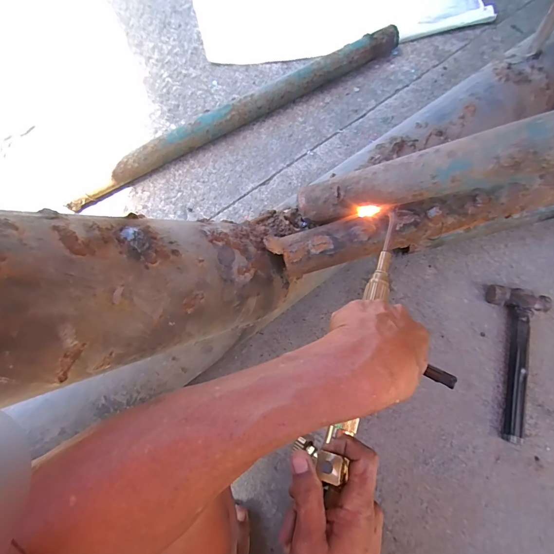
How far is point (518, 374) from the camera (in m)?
0.57
